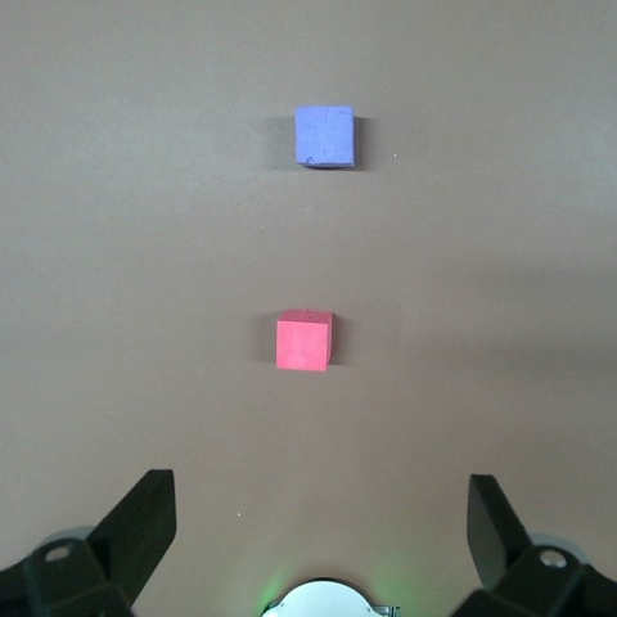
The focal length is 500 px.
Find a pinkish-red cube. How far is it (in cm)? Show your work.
Location: (305, 330)
Edge pixels: (277, 338), (331, 341)
Span in pixels = sqrt((331 - 277)^2 + (341 - 338)^2) = 54 px
Actual span: about 6.3 cm
Depth = focal length * actual span / span in pixels = 500 * 6.3 / 54 = 58.3 cm
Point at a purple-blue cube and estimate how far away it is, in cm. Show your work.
Location: (325, 144)
Edge pixels: (325, 107), (325, 166)
Span in pixels = 166 - 107 = 59 px
Actual span: about 6.1 cm
Depth = focal length * actual span / span in pixels = 500 * 6.1 / 59 = 51.7 cm
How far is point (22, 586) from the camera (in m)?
0.099
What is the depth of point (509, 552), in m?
0.115
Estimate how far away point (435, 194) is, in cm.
59.9
